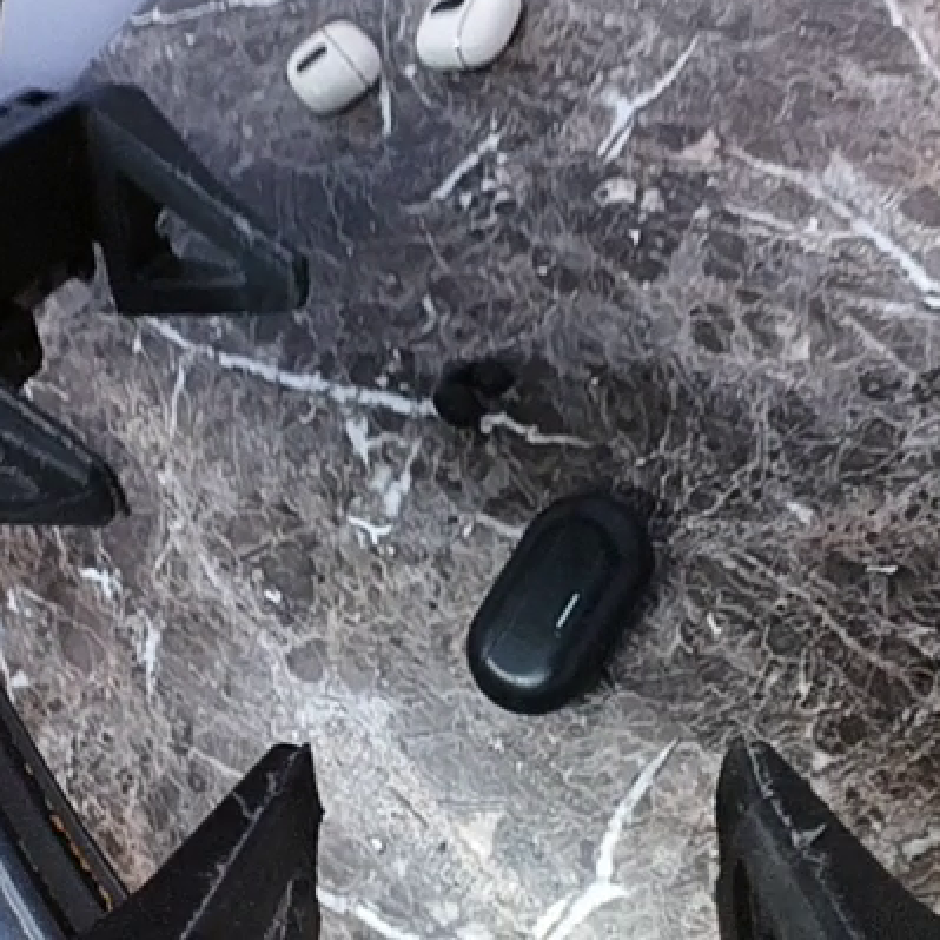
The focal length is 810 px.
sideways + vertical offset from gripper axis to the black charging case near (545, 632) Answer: right 0.7 cm, down 6.6 cm
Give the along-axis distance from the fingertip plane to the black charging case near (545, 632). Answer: 9.9 cm
